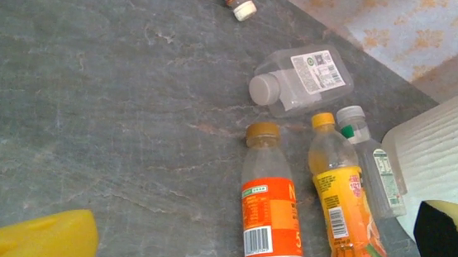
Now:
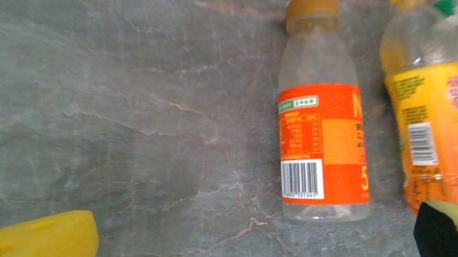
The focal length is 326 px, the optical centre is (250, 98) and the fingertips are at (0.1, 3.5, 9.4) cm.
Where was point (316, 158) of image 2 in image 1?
[267, 225]
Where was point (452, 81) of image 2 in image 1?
[352, 178]
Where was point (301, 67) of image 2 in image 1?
[256, 168]
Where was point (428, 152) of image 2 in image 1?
[342, 227]
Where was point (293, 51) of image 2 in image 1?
[251, 158]
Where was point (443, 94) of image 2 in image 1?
[347, 187]
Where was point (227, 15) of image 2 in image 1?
[208, 133]
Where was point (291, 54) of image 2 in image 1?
[249, 160]
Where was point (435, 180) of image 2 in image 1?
[348, 247]
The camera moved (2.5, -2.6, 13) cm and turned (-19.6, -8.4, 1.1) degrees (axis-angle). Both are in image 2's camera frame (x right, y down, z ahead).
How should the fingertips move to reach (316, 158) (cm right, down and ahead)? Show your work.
Same point in image 1: (267, 225)
Lens distortion: small
Without the rotation = (267, 225) rotated by (19.6, 8.4, -1.1) degrees = (315, 108)
Shift in y = 108 - 158 = -50 px
Pixels from centre = 108 - 98 = 10 px
Depth = (focal length * move down - pixels from centre * move ahead) / shift = (326 * (-2.6) - 10 * 13) / (-50) = (-847.6 - 130) / (-50) = -977.6 / (-50) = 19.6 cm
Right of the camera = (x - centre x) * depth / focal length = (316 - 250) * 19.6 / 326 = 4.0 cm
Down from the camera = (y - centre y) * depth / focal length = (158 - 98) * 19.6 / 326 = 3.6 cm
Offset = (right, down, depth) - fingertips = (4.0, 3.6, 19.6) - (0.1, 3.5, 9.4) = (3.9, 0.1, 10.2) cm
Between the fingers? no
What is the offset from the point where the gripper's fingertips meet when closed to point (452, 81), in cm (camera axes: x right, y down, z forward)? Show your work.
Same point in image 1: (352, 178)
Lens distortion: small
Without the rotation = (352, 178) rotated by (19.6, 8.4, -1.1) degrees = (405, 63)
Shift in x = 405 - 452 = -47 px
Pixels from centre = 405 - 250 = 155 px
Depth = (focal length * move right - pixels from centre * move ahead) / shift = (326 * 2.5 - 155 * 13) / (-47) = (815 - 2015) / (-47) = -1200 / (-47) = 25.5 cm
Right of the camera ≈ 16.0 cm
Down from the camera ≈ -1.3 cm
Offset = (right, down, depth) - fingertips = (16.0, -1.3, 25.5) - (0.1, 3.5, 9.4) = (15.9, -4.8, 16.1) cm
Between the fingers? no
